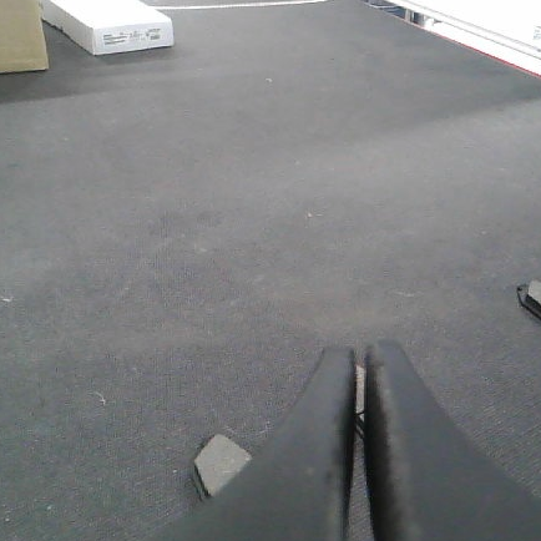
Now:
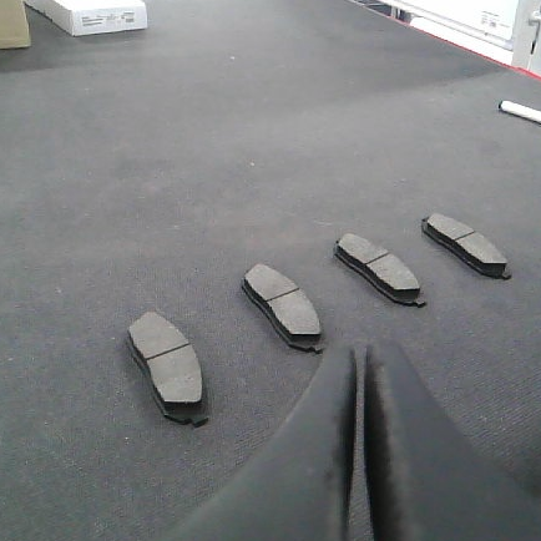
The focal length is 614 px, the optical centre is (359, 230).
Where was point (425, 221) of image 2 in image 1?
[522, 290]
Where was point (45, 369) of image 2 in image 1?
[93, 523]
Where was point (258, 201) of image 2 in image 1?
[324, 265]
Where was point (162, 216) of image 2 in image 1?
[216, 288]
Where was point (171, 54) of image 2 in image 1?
[202, 76]
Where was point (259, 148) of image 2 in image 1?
[315, 194]
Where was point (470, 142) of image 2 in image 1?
out of view
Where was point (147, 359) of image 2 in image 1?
hidden
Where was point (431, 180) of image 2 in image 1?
[515, 232]
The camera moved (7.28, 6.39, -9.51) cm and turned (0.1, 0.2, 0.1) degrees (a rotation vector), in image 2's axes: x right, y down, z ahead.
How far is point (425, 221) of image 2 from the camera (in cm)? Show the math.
Same point in image 1: (522, 290)
Lens distortion: small
Corrected for the turn = (522, 290) rotated by (-0.1, -0.2, -0.1) degrees = (520, 291)
Disparity in x = 520 − 425 = 95 px
Pixels from centre = 520 − 359 = 161 px
Depth = (focal length × move right − pixels from centre × move ahead) / disparity = (614 × 7.28 − 161 × (-9.51)) / 95 = (4469.92 − (-1531.11)) / 95 = 6001.03 / 95 = 63.2 cm
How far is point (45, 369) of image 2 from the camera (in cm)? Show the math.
Same point in image 1: (93, 523)
Lens distortion: small
Corrected for the turn = (93, 523) rotated by (-0.1, -0.2, -0.1) degrees = (91, 525)
Disparity in y = 525 − 369 = 156 px
Pixels from centre = 525 − 230 = 295 px
Depth = (focal length × move down − pixels from centre × move ahead) / disparity = (614 × 6.39 − 295 × (-9.51)) / 156 = (3923.46 − (-2805.45)) / 156 = 6728.91 / 156 = 43.1 cm
